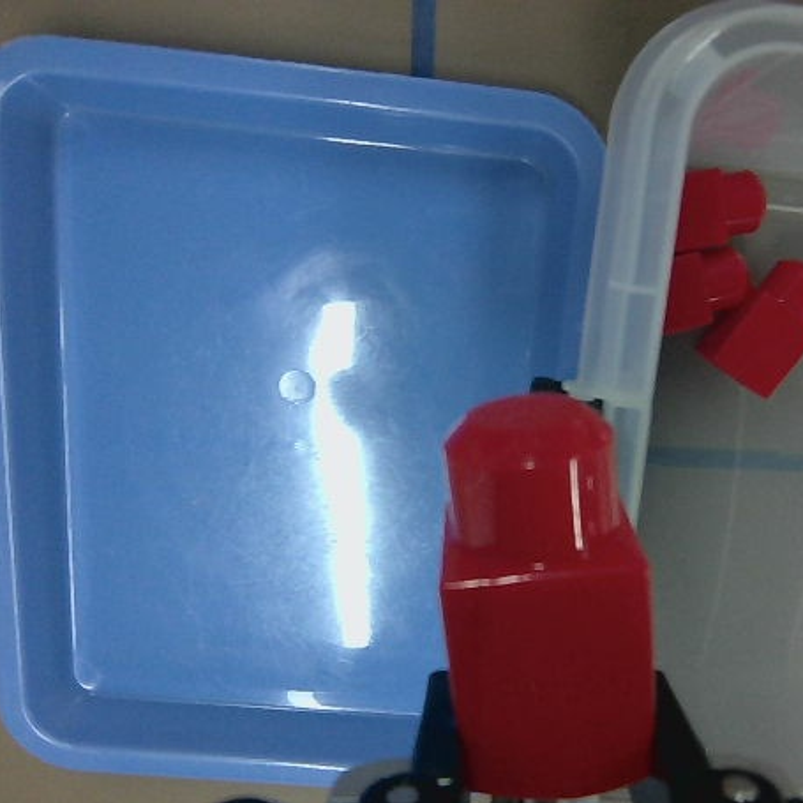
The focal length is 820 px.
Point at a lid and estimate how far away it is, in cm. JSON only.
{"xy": [253, 274], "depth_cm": 36.6}
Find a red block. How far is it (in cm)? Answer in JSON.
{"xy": [542, 590], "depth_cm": 11.7}
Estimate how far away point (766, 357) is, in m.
0.349
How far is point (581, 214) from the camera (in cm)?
34.4
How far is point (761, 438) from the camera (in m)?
0.395
